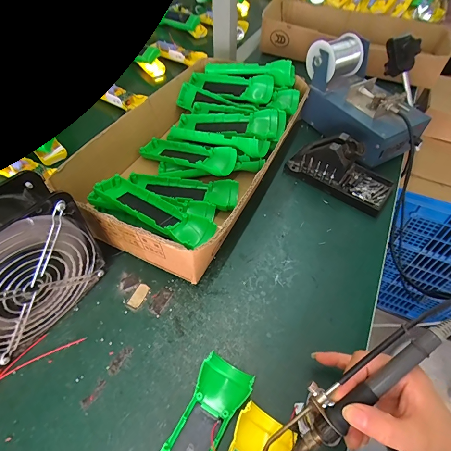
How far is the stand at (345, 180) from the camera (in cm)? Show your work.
Endpoints: (303, 146), (391, 193)
Physical span ≈ 15.4 cm
Apparent span = √((391 - 303)² + (193 - 146)²) = 100 px
Focal length ≈ 300 px
Distance = focal length × physical span / apparent span = 300 × 15.4 / 100 = 46.2 cm
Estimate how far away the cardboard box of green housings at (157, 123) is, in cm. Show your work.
Endpoints: (296, 75), (174, 275)
Physical span ≈ 36.1 cm
Apparent span = √((296 - 174)² + (275 - 75)²) = 234 px
Distance = focal length × physical span / apparent span = 300 × 36.1 / 234 = 46.3 cm
